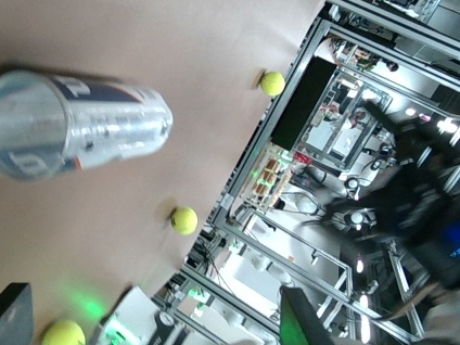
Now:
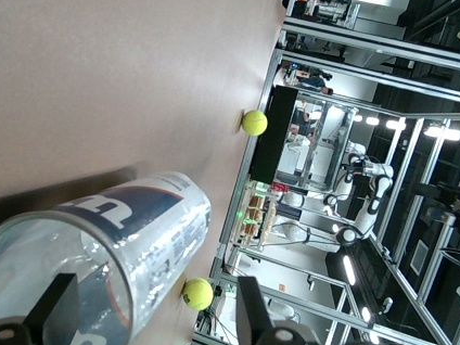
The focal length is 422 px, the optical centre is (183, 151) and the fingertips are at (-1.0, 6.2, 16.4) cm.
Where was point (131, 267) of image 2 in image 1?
[73, 120]
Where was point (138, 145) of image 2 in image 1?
[128, 63]
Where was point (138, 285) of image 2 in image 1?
[76, 134]
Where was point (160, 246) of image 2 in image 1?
[104, 119]
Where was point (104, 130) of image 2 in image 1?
[94, 41]
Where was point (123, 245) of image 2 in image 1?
[71, 105]
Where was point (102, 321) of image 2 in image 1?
[50, 156]
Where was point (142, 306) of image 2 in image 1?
[75, 144]
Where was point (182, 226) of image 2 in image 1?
[129, 119]
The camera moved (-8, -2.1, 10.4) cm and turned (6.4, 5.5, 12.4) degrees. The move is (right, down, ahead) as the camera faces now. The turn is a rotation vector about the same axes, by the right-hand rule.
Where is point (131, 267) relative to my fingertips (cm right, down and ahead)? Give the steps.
Same point in image 1: (73, 120)
Lens distortion: small
Without the rotation = (73, 120) rotated by (-6.4, -5.5, -12.4) degrees = (29, 196)
Parallax in x = 29 − 131 = -102 px
Pixels from centre = 29 − 183 = -154 px
Depth = (focal length × move right − pixels from centre × move ahead) ÷ parallax = (422 × (-8) − (-154) × 10.4) ÷ (-102) = (-3376 − (-1601.6)) ÷ (-102) = -1774.4 ÷ (-102) = 17.4 cm
Right of the camera = (x − centre x) × depth ÷ focal length = (131 − 183) × 17.4 ÷ 422 = -2.1 cm
Down from the camera = (y − centre y) × depth ÷ focal length = (267 − 151) × 17.4 ÷ 422 = 4.8 cm
Offset = (right, down, depth) − fingertips = (-2.1, 4.8, 17.4) − (-1.0, 6.2, 16.4) = (-1.1, -1.4, 1.0) cm
Between the fingers? maybe
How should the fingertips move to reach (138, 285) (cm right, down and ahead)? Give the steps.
Same point in image 1: (76, 134)
Lens distortion: small
Without the rotation = (76, 134) rotated by (-6.4, -5.5, -12.4) degrees = (35, 210)
Parallax in x = 35 − 138 = -103 px
Pixels from centre = 35 − 183 = -148 px
Depth = (focal length × move right − pixels from centre × move ahead) ÷ parallax = (422 × (-8) − (-148) × 10.4) ÷ (-103) = (-3376 − (-1539.2)) ÷ (-103) = -1836.8 ÷ (-103) = 17.8 cm
Right of the camera = (x − centre x) × depth ÷ focal length = (138 − 183) × 17.8 ÷ 422 = -1.9 cm
Down from the camera = (y − centre y) × depth ÷ focal length = (285 − 151) × 17.8 ÷ 422 = 5.7 cm
Offset = (right, down, depth) − fingertips = (-1.9, 5.7, 17.8) − (-1.0, 6.2, 16.4) = (-0.9, -0.5, 1.4) cm
Between the fingers? no
